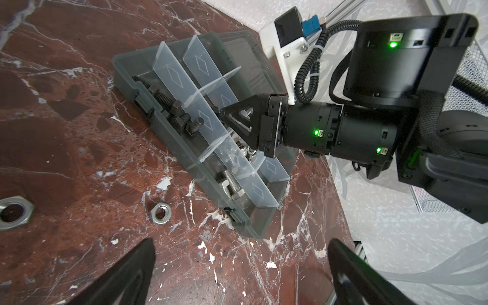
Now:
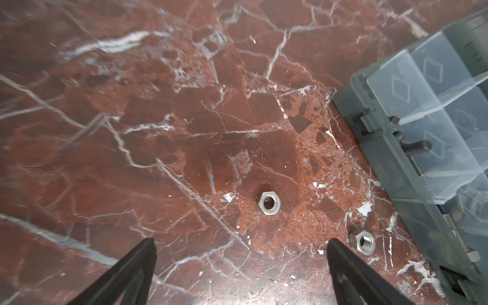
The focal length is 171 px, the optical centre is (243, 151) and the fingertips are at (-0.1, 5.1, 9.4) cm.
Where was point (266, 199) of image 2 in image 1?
[10, 209]
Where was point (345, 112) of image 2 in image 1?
[128, 97]
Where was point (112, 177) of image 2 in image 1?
out of view
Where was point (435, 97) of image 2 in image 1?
[193, 83]
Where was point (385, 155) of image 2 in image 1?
[164, 132]
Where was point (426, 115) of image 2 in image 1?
[194, 97]
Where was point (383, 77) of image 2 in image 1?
[162, 66]
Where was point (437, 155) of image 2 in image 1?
[210, 128]
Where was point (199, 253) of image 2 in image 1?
out of view
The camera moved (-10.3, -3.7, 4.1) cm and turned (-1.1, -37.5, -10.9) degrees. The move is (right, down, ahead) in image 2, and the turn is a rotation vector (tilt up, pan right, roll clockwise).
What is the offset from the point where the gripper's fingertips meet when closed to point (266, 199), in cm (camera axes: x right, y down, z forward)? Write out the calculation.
Match in image 1: (10, 209)
Lens distortion: small
Corrected for the turn = (10, 209) rotated by (1.1, 37.5, 10.9) degrees = (190, 164)
Disparity in x = 190 - 266 = -76 px
Pixels from centre = 190 - 243 = -53 px
Depth = (focal length * move right - pixels from centre * move ahead) / disparity = (171 * (-10.3) - (-53) * 4.1) / (-76) = (-1761.3 - (-217.3)) / (-76) = -1544 / (-76) = 20.3 cm
Right of the camera ≈ 2.8 cm
Down from the camera ≈ 5.2 cm
Offset = (right, down, depth) - fingertips = (2.8, 5.2, 20.3) - (-0.1, 5.1, 9.4) = (2.9, 0.1, 10.9) cm
Between the fingers? no
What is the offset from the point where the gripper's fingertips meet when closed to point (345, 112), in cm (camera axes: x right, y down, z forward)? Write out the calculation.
Match in image 1: (128, 97)
Lens distortion: small
Corrected for the turn = (128, 97) rotated by (1.1, 37.5, 10.9) degrees = (263, 94)
Disparity in x = 263 - 345 = -82 px
Pixels from centre = 263 - 243 = 20 px
Depth = (focal length * move right - pixels from centre * move ahead) / disparity = (171 * (-10.3) - 20 * 4.1) / (-82) = (-1761.3 - 82) / (-82) = -1843.3 / (-82) = 22.5 cm
Right of the camera ≈ 13.5 cm
Down from the camera ≈ -4.8 cm
Offset = (right, down, depth) - fingertips = (13.5, -4.8, 22.5) - (-0.1, 5.1, 9.4) = (13.6, -9.9, 13.1) cm
Between the fingers? no
